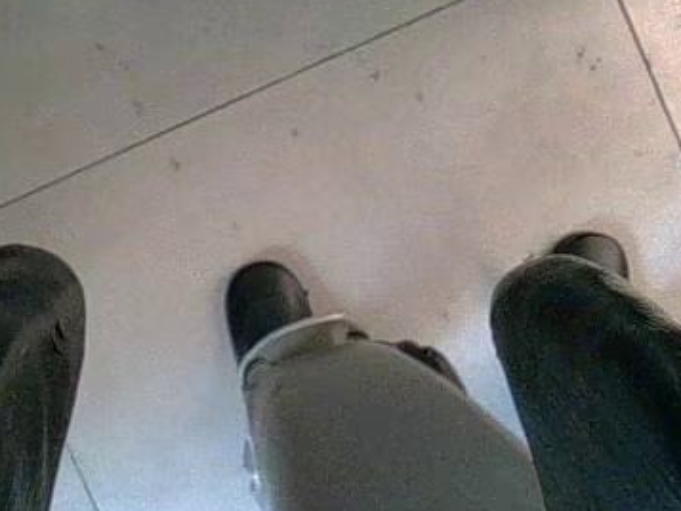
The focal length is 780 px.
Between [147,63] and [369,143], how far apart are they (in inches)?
7.36

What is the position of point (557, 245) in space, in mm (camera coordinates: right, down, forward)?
(171, -9, 648)

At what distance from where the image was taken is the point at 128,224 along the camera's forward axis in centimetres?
61.0

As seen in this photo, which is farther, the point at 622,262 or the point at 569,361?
the point at 622,262

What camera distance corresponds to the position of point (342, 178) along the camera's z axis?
626 mm

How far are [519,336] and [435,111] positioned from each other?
1.794 feet

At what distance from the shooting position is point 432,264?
63.7 cm

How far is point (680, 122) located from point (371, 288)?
27.7 cm

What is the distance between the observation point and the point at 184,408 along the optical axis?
0.624 meters

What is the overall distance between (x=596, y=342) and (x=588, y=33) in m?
0.611

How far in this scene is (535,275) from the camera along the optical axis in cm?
10.3

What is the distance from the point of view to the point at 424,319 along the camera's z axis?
639 mm

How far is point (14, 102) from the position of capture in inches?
23.46

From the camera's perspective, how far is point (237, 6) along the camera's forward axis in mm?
610

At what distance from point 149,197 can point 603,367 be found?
562mm

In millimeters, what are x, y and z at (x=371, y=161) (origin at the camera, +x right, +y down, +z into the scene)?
(23, -75, 628)

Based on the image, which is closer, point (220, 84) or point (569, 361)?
point (569, 361)

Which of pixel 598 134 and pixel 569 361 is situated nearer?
pixel 569 361

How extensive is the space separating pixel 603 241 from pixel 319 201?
22.6cm

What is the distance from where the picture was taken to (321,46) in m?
0.619

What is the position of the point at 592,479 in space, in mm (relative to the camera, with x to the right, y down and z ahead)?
(26, 23, 84)
